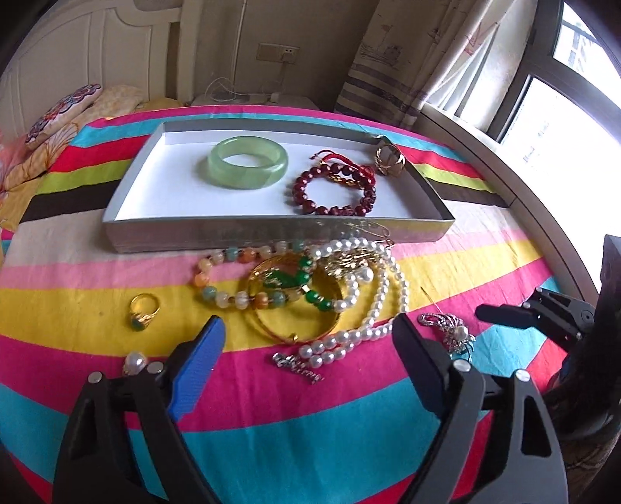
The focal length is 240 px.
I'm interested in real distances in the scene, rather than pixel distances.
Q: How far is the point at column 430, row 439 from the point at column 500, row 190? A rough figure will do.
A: The distance of the point at column 430, row 439 from the point at column 500, row 190 is about 53 cm.
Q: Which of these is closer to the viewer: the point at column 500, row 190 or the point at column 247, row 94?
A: Of the point at column 500, row 190 and the point at column 247, row 94, the lower depth value goes to the point at column 500, row 190.
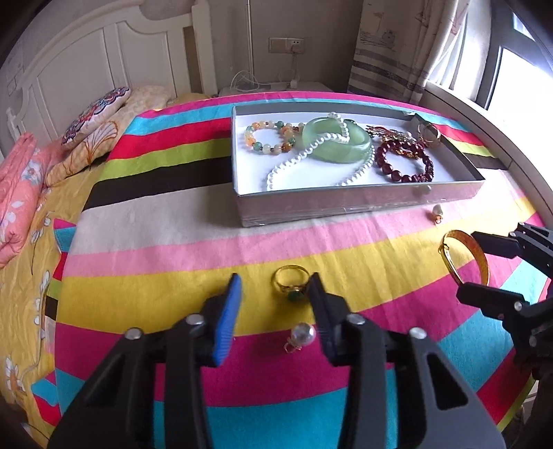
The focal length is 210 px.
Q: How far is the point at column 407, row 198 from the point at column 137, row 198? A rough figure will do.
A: The distance of the point at column 407, row 198 from the point at column 137, row 198 is about 25 cm.
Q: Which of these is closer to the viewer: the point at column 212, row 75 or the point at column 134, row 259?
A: Of the point at column 212, row 75 and the point at column 134, row 259, the lower depth value goes to the point at column 134, row 259.
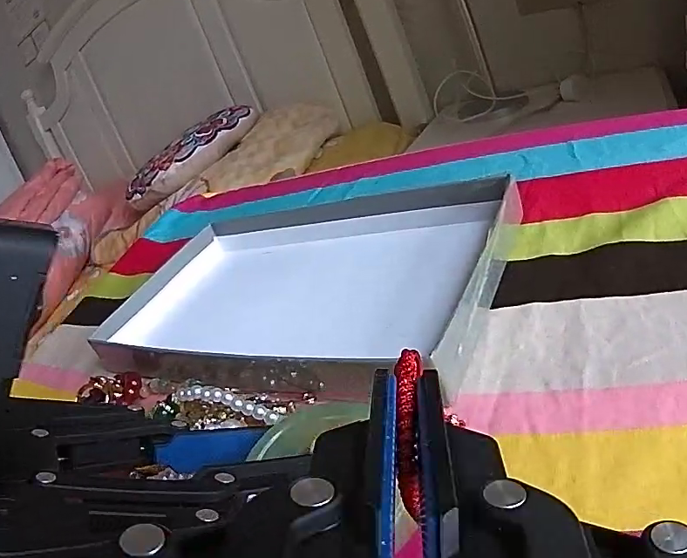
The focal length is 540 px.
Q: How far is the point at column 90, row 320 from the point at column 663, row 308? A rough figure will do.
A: The distance of the point at column 90, row 320 from the point at column 663, row 308 is about 51 cm.
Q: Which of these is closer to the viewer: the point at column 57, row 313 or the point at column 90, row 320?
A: Of the point at column 57, row 313 and the point at column 90, row 320, the lower depth value goes to the point at column 90, row 320.
